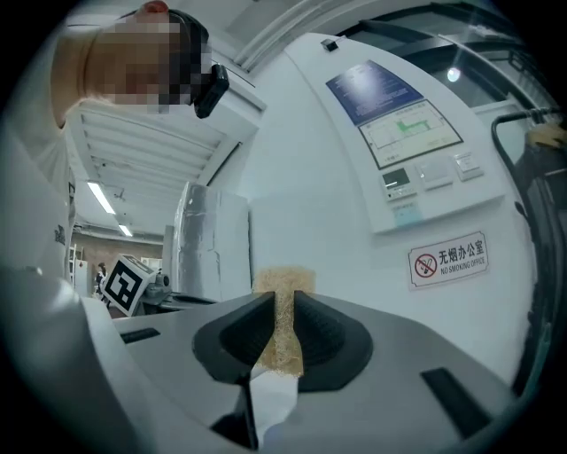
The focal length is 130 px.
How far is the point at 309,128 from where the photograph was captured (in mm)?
602

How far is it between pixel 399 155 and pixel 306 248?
0.447m

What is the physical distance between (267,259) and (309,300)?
1.910 ft

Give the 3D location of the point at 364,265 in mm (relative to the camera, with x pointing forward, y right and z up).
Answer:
(372, 248, -120)

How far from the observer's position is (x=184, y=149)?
127.8 cm

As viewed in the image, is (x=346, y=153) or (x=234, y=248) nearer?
(x=346, y=153)

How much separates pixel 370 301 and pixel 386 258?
0.452 feet

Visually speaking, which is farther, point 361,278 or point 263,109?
point 263,109

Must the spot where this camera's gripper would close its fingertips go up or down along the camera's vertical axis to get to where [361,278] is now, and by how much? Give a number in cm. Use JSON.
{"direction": "down", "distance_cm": 10.9}

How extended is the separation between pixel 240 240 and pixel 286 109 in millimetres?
944

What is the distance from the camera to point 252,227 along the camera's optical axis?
788mm

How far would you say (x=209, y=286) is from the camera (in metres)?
0.513

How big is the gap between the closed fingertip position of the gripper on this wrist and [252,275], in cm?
66.2

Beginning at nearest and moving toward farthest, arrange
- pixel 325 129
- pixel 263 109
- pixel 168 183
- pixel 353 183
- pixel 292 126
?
pixel 353 183, pixel 325 129, pixel 292 126, pixel 263 109, pixel 168 183

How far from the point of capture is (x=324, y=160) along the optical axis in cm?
52.1

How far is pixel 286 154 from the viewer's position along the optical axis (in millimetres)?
687

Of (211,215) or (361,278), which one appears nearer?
(361,278)

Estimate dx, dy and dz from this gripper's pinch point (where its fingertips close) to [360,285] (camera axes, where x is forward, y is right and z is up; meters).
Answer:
(0.261, 0.243, -0.129)

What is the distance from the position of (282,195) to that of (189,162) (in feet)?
5.543

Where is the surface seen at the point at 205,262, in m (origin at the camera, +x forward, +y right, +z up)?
(0.534, -0.348, -0.155)

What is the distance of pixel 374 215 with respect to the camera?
1.120 feet

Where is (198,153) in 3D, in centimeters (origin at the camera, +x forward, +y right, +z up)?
(140.3, -108.3, 92.6)

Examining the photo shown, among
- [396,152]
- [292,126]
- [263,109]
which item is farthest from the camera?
[263,109]

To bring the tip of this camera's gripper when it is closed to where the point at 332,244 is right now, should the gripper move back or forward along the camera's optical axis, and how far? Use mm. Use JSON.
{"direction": "forward", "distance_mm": 347}

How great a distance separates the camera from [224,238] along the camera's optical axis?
63.3cm

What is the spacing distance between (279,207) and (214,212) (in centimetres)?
32.7

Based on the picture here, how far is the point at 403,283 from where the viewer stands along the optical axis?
285 millimetres
